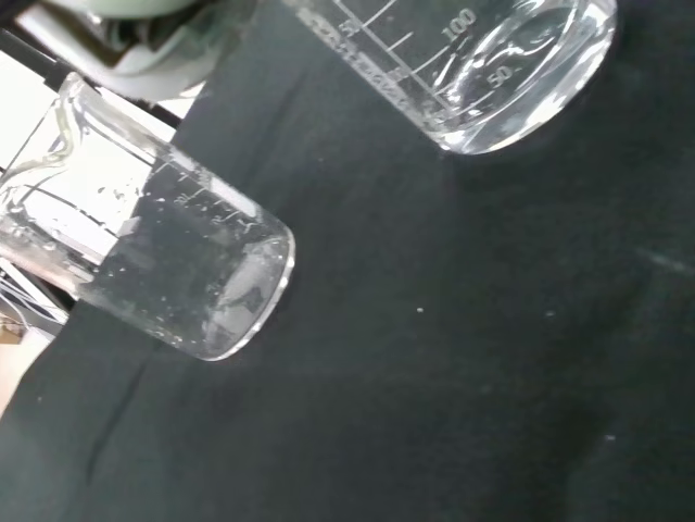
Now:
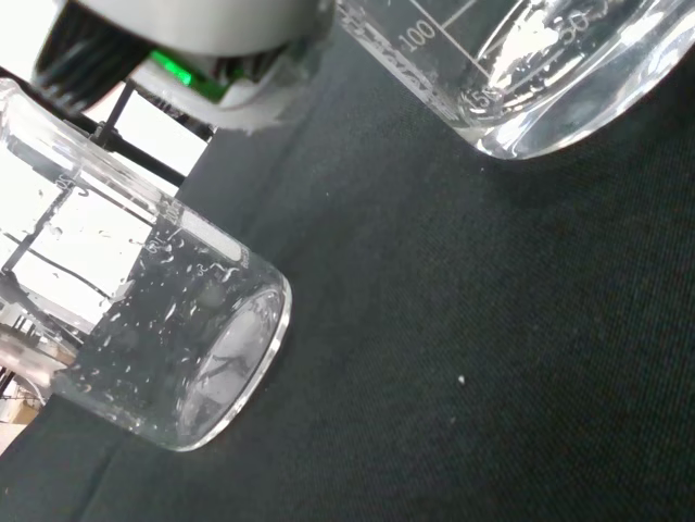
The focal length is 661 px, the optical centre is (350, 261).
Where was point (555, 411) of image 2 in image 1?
[476, 328]
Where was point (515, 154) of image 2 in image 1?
[467, 151]
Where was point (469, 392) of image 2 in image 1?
[426, 316]
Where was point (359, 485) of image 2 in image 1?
[352, 377]
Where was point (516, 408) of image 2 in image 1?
[453, 326]
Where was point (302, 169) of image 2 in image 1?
[297, 132]
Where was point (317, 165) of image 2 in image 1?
[311, 131]
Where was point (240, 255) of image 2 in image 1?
[255, 212]
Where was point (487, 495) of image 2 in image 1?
[433, 378]
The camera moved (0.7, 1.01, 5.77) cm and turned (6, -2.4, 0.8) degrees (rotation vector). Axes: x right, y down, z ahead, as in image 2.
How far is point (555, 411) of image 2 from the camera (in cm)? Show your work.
In image 1: (476, 328)
Lens distortion: small
With the camera's turn undone = (476, 328) rotated by (-6, 2.4, -0.8) degrees = (509, 398)
Disparity in x = 509 - 555 = -46 px
Pixels from centre = 509 - 350 = 159 px
Depth = (focal length × move right - pixels from centre × move ahead) / disparity = (661 × 0.7 - 159 × 5.77) / (-46) = (462.7 - 917.43) / (-46) = -454.73 / (-46) = 9.9 cm
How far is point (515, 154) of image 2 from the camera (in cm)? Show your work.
In image 1: (467, 151)
Lens distortion: small
With the camera's turn undone = (467, 151) rotated by (-6, 2.4, -0.8) degrees = (493, 219)
Disparity in y = 219 - 154 = 65 px
Pixels from centre = 219 - 261 = -42 px
Depth = (focal length × move down - pixels from centre × move ahead) / disparity = (661 × 1.01 - (-42) × 5.77) / 65 = (667.61 - (-242.34)) / 65 = 909.95 / 65 = 14.0 cm
